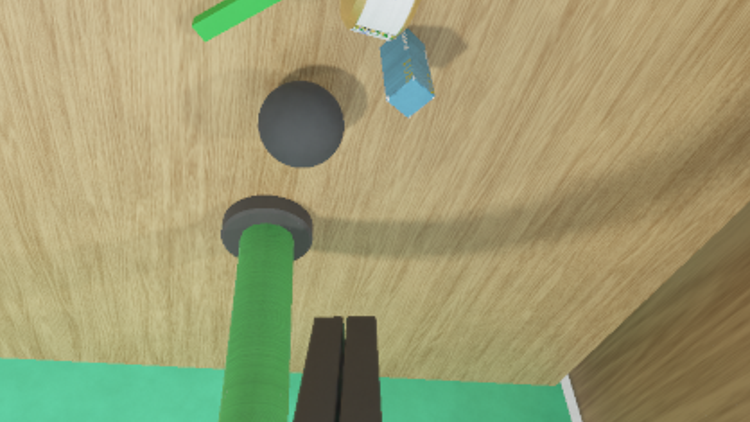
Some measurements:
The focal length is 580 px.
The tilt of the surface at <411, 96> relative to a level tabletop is 1°.
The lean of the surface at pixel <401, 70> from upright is 0°.
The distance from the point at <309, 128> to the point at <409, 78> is 3.3 inches.
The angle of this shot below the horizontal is 42°.
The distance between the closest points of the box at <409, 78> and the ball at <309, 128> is 1.7 inches.
